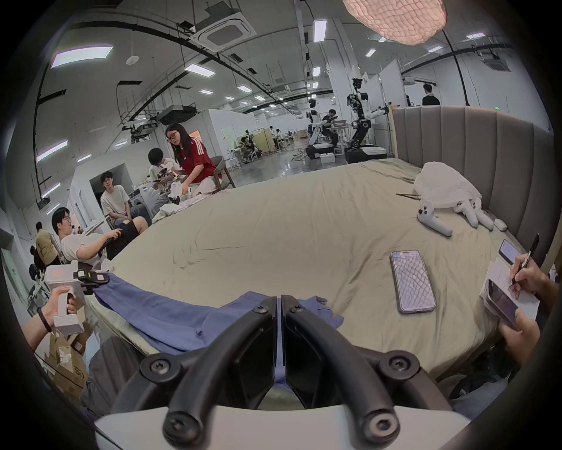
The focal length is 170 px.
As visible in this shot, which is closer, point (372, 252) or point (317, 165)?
point (372, 252)

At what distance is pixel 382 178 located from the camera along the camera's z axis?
68.9 centimetres

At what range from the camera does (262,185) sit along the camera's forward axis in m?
1.05

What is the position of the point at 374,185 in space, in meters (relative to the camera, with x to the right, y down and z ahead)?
(0.414, -0.179, 0.650)

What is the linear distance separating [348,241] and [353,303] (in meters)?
0.18

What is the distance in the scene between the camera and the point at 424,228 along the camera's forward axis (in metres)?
0.35

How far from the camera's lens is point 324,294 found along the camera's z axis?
11.59 inches

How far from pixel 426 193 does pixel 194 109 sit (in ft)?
28.16

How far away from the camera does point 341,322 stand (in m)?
0.23

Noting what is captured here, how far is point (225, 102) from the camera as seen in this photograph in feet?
20.42

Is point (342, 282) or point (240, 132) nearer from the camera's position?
point (342, 282)

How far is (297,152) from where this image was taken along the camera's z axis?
5.51 m

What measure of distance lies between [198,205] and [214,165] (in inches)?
28.50

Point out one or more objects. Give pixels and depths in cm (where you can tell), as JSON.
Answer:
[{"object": "phone", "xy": [411, 281], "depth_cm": 24.5}, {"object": "blue shirt", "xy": [157, 307]}, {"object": "grey headboard", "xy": [486, 145]}]

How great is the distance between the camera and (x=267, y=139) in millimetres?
6559

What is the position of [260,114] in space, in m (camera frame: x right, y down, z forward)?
(-0.964, -5.124, 6.544)

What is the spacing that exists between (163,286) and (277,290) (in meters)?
0.37

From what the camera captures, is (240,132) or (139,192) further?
(240,132)
